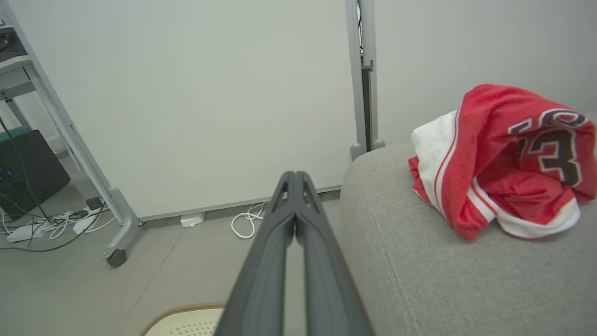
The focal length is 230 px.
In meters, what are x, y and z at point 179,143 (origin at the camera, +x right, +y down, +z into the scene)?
(-0.407, -0.083, 0.794)

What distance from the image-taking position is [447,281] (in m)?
0.215

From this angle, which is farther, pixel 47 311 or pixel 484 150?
pixel 47 311

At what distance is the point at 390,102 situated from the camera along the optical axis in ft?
2.370

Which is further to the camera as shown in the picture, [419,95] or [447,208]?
[419,95]

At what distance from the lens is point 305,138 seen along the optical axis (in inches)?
30.87

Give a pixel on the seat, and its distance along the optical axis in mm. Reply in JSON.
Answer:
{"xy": [419, 261], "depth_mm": 245}

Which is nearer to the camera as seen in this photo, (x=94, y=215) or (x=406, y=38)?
(x=406, y=38)

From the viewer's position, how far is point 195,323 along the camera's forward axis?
1.558 feet

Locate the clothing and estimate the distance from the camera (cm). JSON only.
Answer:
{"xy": [505, 161], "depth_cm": 23.7}

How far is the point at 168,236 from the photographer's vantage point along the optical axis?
0.930 meters

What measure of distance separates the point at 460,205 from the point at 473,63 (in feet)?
2.183

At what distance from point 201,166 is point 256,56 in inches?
17.12

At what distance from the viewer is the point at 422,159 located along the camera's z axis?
29.2cm

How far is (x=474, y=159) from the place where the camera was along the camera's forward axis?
220mm

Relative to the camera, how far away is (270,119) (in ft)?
2.470

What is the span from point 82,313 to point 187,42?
893 mm

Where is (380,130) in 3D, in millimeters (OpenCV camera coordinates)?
(285, -123, 768)
